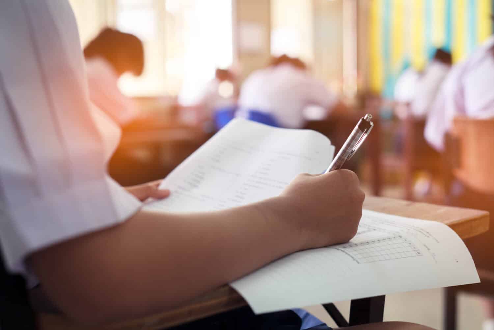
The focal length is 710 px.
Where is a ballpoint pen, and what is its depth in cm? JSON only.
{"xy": [352, 142], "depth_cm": 57.3}
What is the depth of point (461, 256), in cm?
57.2
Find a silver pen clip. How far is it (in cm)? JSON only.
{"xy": [363, 136], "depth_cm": 57.2}
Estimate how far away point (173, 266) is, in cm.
47.5
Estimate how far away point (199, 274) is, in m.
0.483
